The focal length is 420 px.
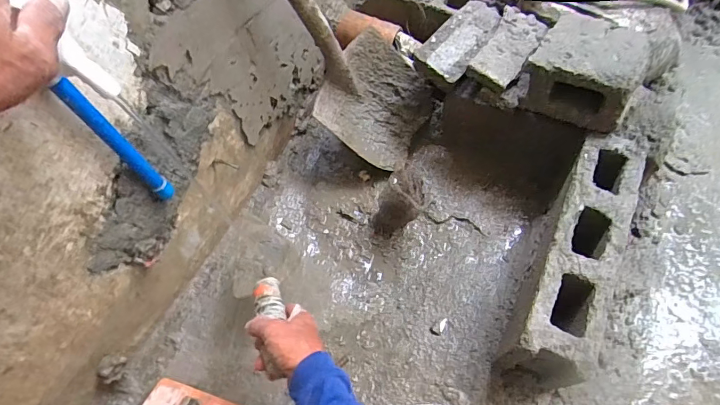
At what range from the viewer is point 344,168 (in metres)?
0.930

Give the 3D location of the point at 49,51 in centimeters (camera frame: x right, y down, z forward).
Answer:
(-21.1, -10.3, 29.7)

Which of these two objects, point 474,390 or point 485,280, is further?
point 485,280

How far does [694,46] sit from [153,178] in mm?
1294

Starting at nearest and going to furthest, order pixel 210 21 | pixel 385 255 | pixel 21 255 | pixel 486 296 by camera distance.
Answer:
pixel 21 255, pixel 210 21, pixel 486 296, pixel 385 255

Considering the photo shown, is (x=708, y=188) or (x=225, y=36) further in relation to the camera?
(x=708, y=188)

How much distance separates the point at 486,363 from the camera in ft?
2.245

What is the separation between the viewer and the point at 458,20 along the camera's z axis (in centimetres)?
81.5

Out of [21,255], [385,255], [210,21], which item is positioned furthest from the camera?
[385,255]

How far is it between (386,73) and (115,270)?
0.607 meters

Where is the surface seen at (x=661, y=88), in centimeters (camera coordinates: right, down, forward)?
(72.3, -27.3, 98.9)

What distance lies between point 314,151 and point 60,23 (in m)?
0.645

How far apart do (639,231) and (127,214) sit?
2.915 feet

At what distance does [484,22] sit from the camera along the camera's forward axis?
819 millimetres

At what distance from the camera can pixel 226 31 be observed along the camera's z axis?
662 millimetres

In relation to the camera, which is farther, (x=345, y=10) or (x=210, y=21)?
(x=345, y=10)

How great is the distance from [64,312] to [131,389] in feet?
0.695

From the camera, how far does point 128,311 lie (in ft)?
2.288

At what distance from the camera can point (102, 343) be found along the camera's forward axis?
0.676 m

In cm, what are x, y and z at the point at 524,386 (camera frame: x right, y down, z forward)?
(26.1, 29.0, 65.7)

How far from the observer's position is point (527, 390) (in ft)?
2.153

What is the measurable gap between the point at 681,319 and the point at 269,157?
0.837m

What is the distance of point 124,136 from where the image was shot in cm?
56.8
